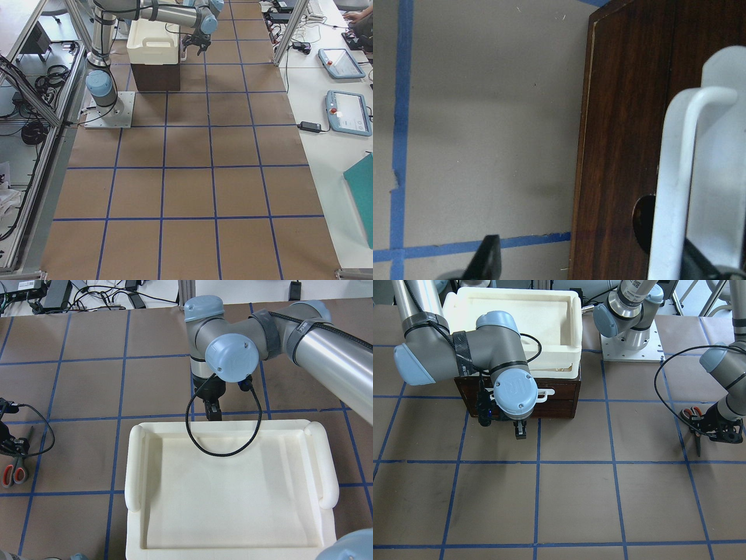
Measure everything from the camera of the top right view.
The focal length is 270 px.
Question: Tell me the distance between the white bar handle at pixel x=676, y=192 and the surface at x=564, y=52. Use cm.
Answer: About 18.8 centimetres

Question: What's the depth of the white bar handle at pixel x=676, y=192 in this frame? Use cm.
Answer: About 12.4 centimetres

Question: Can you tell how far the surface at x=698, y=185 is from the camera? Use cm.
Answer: About 14.2 centimetres

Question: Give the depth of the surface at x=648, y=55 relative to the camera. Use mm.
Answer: About 191 millimetres

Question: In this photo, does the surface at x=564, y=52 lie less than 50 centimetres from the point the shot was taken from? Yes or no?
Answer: Yes

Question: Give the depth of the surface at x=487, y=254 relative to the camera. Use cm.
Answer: About 12.3 centimetres

